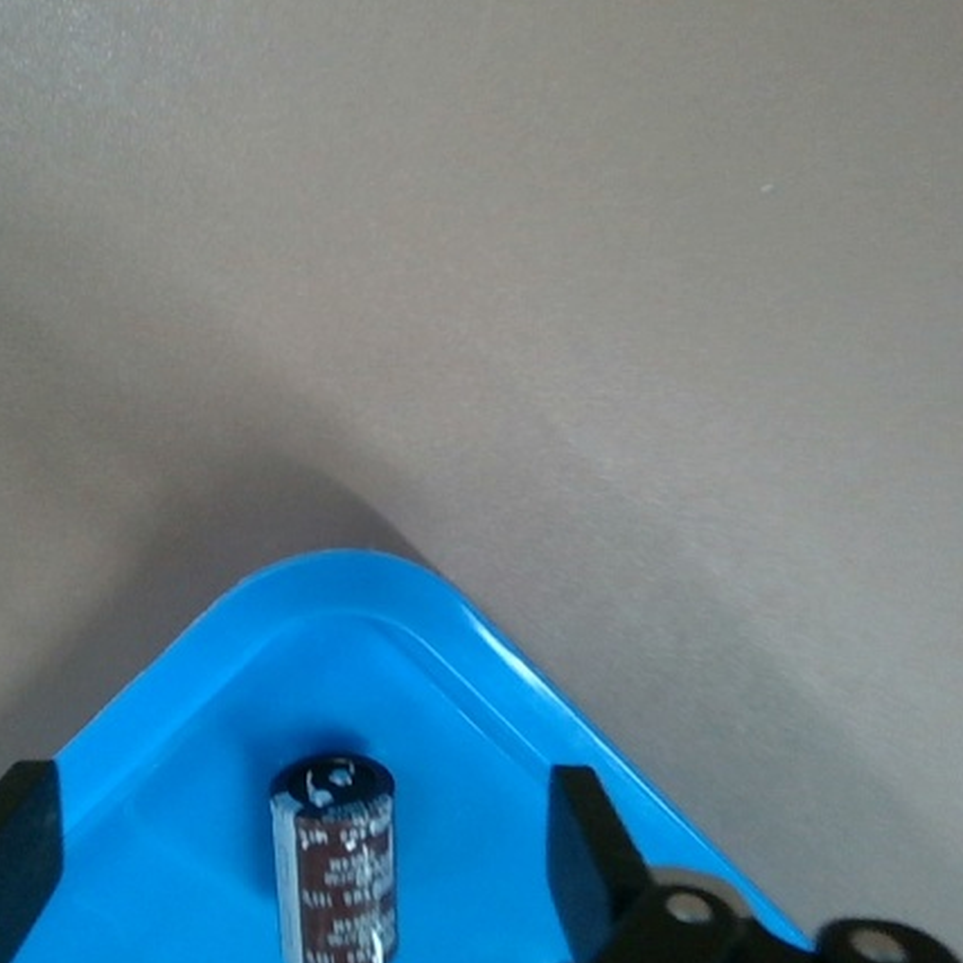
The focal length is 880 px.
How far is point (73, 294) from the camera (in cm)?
19.8
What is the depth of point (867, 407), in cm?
21.1
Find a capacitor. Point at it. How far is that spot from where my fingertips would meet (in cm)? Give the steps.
Where the fingertips would meet: pixel (304, 816), depth: about 16.4 cm
Capacitor: pixel (334, 797), depth: about 20.3 cm
Ahead = object depth - fingertip depth = 20.3 - 16.4 = 3.9 cm
Right of the fingertips: about 0.5 cm
Down from the fingertips: about 1.0 cm
Distance = sqrt(ahead^2 + right^2 + down^2) = sqrt(3.9^2 + 0.5^2 + 1.0^2) = 4.1 cm
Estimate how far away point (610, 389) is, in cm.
20.7
